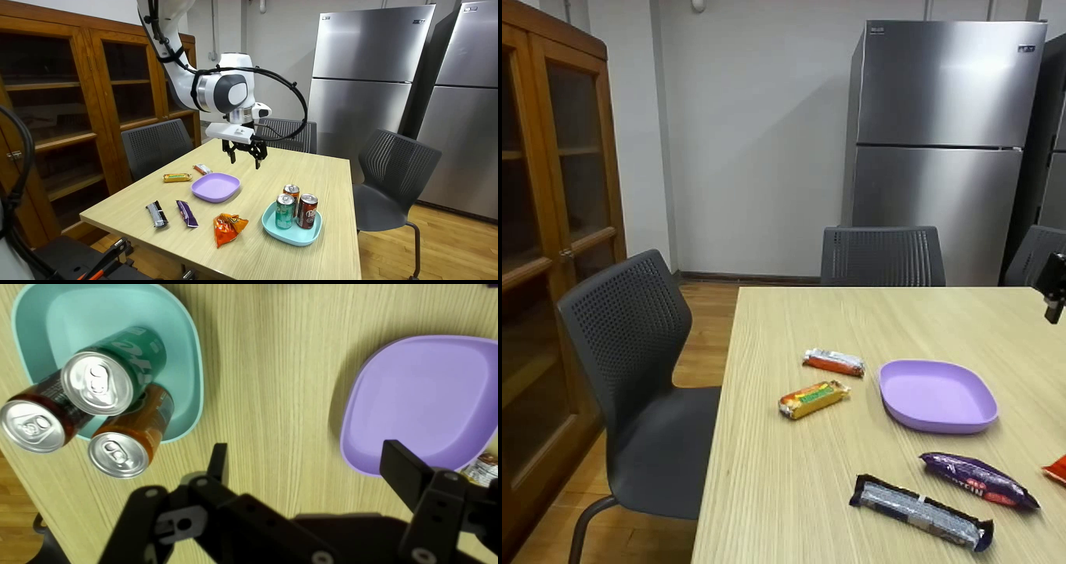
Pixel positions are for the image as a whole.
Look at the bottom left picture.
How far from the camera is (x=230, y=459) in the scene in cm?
39.2

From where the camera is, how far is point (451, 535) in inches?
3.18

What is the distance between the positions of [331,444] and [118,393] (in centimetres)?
26.6

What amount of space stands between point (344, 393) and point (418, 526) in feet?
0.90

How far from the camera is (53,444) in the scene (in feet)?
0.79

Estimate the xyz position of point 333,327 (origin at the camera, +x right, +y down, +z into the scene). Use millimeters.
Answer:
(88, -103, 306)

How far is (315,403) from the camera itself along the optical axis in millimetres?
349

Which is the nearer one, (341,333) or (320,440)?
(341,333)

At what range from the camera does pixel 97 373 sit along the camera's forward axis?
0.718ft

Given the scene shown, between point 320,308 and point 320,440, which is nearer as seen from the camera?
point 320,308

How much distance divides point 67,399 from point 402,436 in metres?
0.38

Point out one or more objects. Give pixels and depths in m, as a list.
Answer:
- teal plate [90, 310]: 0.294 m

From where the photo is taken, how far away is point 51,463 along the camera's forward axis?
393 millimetres

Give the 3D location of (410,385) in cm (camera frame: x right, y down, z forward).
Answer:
(18.8, -4.5, 33.7)

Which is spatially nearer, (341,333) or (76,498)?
(341,333)

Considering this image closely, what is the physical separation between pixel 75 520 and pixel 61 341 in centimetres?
29.1

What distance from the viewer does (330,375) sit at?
33.1 centimetres

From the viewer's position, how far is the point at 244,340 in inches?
12.28
